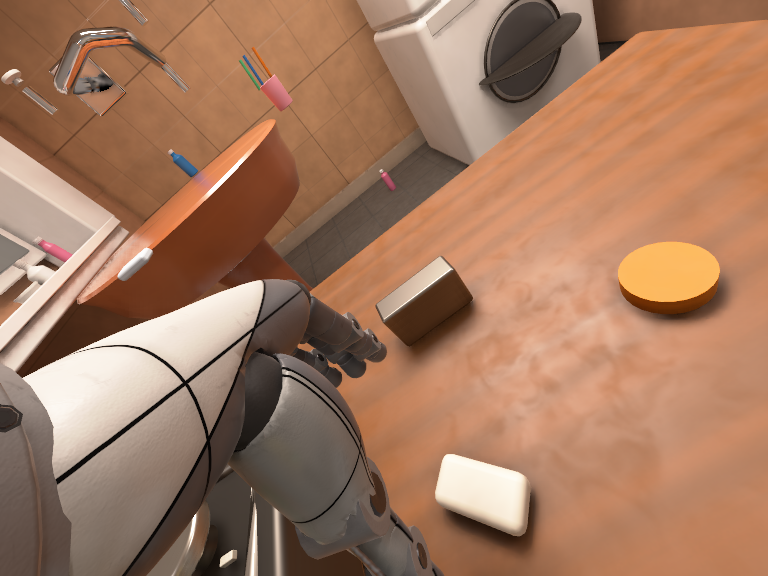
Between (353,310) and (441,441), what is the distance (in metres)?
0.249

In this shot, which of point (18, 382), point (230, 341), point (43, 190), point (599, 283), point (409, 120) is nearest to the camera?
point (18, 382)

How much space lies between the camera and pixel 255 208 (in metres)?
1.083

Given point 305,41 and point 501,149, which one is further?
point 305,41

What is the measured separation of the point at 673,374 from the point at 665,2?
242.2 cm

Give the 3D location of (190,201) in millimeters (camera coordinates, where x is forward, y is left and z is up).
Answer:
(1063, 637, 285)

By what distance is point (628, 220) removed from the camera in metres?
0.337

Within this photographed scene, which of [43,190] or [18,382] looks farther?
[43,190]

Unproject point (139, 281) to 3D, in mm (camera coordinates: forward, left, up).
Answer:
(1031, 780, 21)

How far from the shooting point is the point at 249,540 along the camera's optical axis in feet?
0.763

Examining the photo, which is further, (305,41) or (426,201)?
(305,41)

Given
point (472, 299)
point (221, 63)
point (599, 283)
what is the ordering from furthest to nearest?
point (221, 63) > point (472, 299) > point (599, 283)

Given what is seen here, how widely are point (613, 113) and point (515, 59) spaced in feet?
4.932

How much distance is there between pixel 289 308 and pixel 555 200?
0.407m

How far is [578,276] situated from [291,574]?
1.143 ft

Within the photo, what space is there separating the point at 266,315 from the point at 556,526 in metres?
0.256

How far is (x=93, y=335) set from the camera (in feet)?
5.084

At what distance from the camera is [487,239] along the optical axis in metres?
0.435

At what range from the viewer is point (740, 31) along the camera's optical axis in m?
0.410

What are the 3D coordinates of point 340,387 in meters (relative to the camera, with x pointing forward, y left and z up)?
(0.420, 0.057, -0.129)

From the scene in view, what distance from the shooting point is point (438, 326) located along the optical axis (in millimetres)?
391

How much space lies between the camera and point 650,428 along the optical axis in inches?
9.01

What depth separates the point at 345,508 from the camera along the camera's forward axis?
0.292ft
